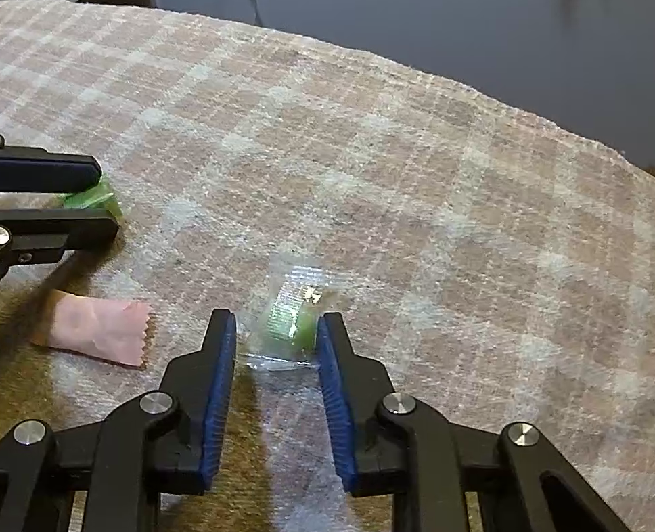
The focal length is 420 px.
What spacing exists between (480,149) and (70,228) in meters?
0.17

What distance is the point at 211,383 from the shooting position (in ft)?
0.28

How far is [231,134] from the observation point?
171 mm

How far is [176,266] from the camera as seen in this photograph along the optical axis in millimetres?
141

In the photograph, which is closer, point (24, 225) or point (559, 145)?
point (24, 225)

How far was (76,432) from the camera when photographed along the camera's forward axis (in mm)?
69

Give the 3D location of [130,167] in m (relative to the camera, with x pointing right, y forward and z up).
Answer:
(-0.084, 0.161, 0.042)

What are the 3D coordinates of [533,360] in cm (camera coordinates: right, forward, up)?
(7.2, 13.0, -3.4)

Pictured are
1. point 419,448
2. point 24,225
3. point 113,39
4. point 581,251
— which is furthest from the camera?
point 113,39

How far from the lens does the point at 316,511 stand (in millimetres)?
107

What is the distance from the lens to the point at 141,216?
0.15 m

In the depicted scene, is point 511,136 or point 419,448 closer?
point 419,448

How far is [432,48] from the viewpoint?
0.56 meters

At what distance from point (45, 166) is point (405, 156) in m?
0.14

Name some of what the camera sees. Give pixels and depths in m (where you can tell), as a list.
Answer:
- clear-wrapped green candy [292, 319]
- green snack [93, 196]: 0.143 m

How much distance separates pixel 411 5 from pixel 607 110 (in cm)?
34.2

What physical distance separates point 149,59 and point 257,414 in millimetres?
195

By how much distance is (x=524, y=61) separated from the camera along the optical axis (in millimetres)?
506
